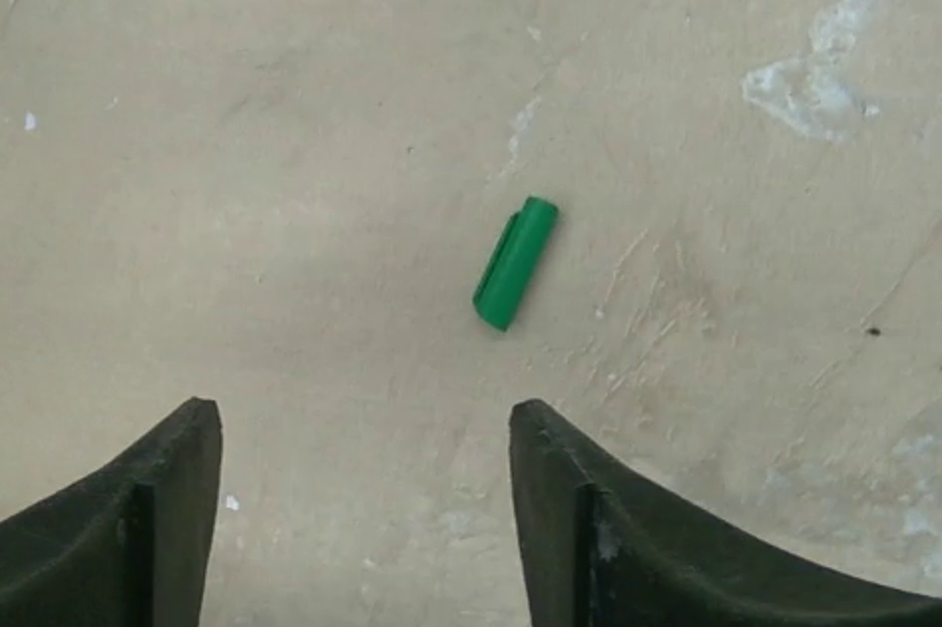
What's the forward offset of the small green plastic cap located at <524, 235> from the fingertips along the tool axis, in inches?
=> 4.2 inches
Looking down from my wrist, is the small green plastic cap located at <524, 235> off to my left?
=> Nope
